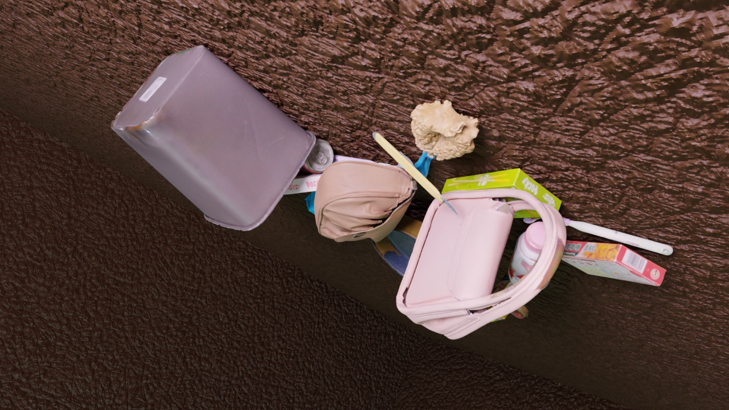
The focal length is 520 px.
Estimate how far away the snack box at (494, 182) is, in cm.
73.2
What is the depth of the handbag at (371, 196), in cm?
82.1
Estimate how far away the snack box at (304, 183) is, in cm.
92.4
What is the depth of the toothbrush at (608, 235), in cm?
70.8
